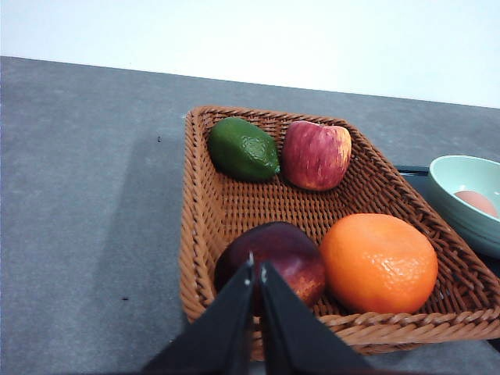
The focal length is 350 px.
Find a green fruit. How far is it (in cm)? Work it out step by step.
Location: (244, 152)
Opposite edges: (210, 133), (279, 170)
Span in pixels = sqrt((279 - 210)**2 + (170 - 133)**2) = 78 px
Physical span ~ 8.0 cm
Depth = focal length * physical span / span in pixels = 350 * 8.0 / 78 = 35.9 cm
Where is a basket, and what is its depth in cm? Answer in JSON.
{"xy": [223, 206], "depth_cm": 33.1}
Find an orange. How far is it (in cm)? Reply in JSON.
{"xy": [380, 262], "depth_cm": 21.7}
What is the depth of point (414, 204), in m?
0.29
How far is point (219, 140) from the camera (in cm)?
35.7
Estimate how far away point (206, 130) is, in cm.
38.4
